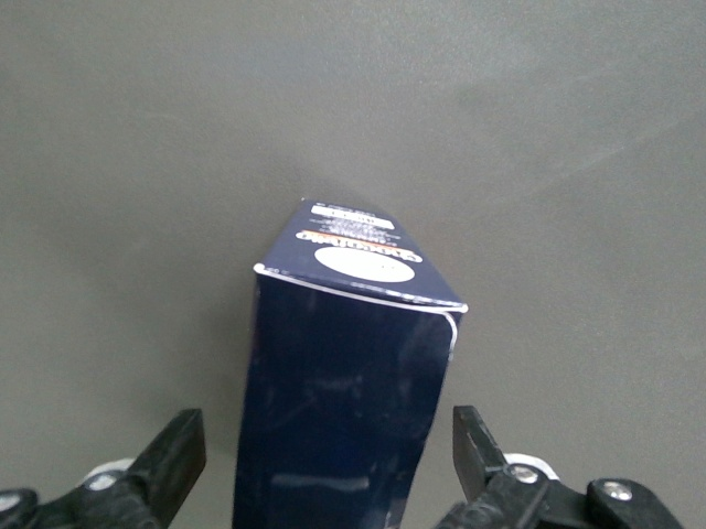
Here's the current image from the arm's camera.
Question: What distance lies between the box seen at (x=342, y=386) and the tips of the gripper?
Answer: 0.082 meters

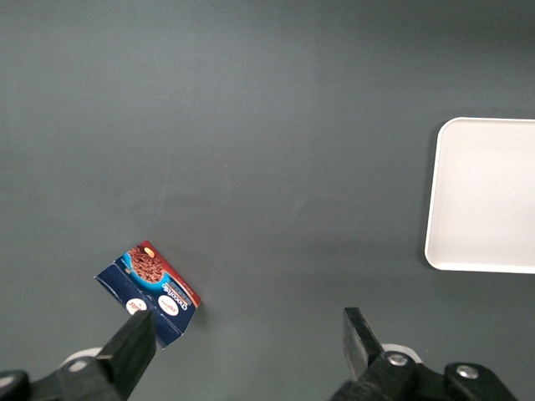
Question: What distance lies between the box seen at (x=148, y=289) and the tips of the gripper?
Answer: 0.402 meters

